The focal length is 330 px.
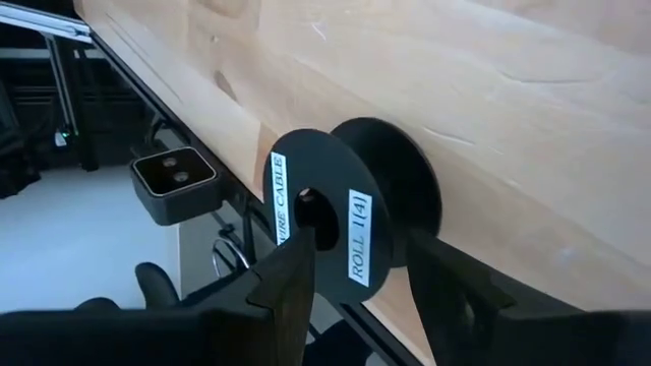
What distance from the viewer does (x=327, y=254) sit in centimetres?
11.9

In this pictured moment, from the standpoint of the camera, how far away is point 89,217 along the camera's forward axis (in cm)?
241.2

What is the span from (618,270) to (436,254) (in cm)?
5.2

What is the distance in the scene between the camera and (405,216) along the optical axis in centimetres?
10.6

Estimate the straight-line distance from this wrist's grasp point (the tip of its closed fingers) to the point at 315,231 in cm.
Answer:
2.1

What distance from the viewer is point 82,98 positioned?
1.745 ft

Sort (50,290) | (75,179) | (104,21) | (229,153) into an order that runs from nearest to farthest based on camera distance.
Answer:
(229,153) < (104,21) < (50,290) < (75,179)

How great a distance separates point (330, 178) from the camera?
0.357ft

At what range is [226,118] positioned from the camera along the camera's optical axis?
21.7 cm

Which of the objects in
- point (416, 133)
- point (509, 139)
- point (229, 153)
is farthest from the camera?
point (229, 153)

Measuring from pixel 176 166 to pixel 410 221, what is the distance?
0.174 m

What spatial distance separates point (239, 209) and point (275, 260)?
0.158 metres

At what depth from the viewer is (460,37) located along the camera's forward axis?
100 mm

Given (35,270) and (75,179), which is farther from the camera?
(75,179)

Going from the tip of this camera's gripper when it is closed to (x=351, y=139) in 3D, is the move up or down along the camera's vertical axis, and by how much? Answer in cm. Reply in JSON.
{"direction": "up", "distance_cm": 3.5}

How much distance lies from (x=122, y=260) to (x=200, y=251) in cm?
57.8

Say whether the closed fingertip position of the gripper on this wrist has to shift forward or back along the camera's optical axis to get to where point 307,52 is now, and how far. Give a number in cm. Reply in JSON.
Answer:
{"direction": "forward", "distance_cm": 3.9}

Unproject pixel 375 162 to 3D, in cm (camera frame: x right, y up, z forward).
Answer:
(1.4, 0.7, 10.6)

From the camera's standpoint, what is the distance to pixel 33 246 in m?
2.135

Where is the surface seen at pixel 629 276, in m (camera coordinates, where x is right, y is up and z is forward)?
(0.079, -0.025, 0.087)

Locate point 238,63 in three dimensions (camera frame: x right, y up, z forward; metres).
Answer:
(-0.054, 0.070, 0.190)

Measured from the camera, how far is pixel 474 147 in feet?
0.350

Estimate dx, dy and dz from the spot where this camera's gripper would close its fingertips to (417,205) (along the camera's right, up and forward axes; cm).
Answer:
(1.8, 1.1, 0.2)

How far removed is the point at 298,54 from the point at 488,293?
12.9cm

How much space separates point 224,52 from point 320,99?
87mm

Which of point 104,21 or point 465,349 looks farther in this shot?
point 104,21

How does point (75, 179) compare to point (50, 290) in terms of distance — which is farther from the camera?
point (75, 179)
